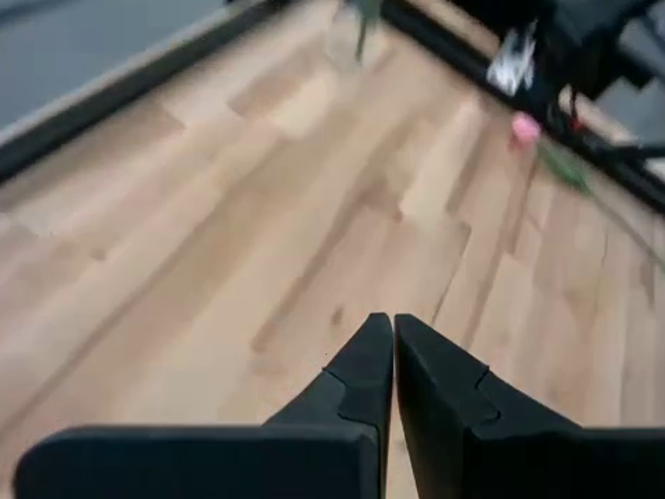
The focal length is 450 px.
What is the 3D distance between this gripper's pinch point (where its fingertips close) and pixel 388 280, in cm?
33.2

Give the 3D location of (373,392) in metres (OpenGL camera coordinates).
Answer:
(0.006, -0.021, -0.066)

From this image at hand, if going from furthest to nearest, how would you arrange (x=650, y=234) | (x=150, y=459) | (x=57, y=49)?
(x=57, y=49) → (x=650, y=234) → (x=150, y=459)

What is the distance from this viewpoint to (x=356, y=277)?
16.79 inches

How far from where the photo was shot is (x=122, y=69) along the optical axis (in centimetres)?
44.3

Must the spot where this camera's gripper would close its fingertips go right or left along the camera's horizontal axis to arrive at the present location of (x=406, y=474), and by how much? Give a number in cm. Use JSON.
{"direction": "right", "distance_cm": 4.3}

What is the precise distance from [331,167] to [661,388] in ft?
1.485

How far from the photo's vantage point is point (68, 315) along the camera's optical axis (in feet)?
1.070

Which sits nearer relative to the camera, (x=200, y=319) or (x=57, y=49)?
(x=200, y=319)

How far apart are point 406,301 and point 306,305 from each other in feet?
0.334

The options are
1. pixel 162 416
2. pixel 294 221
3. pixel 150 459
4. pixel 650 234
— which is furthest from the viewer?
pixel 650 234

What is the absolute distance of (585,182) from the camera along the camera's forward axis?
64.8 centimetres

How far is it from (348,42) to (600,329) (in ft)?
1.615

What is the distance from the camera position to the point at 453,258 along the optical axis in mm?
482

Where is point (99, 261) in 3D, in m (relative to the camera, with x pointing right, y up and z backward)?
(-0.180, -0.009, -0.354)

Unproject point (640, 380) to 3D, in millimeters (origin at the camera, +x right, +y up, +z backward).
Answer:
(349, -148, -486)

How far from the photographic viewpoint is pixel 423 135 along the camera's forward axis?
57.6cm

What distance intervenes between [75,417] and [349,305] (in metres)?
0.222

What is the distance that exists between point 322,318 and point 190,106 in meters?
0.257

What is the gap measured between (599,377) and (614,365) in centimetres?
3.5

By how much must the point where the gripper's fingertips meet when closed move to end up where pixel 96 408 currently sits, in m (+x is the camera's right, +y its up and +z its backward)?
(-0.172, -0.085, -0.194)

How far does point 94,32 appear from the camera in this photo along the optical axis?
5.309 feet

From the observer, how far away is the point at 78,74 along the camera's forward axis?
1.503m

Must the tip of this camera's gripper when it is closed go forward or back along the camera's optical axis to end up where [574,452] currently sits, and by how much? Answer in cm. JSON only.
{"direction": "back", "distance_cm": 7.4}

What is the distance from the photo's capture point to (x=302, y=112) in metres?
0.519

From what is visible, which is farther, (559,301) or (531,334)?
(559,301)

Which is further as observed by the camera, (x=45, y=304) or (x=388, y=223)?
(x=388, y=223)
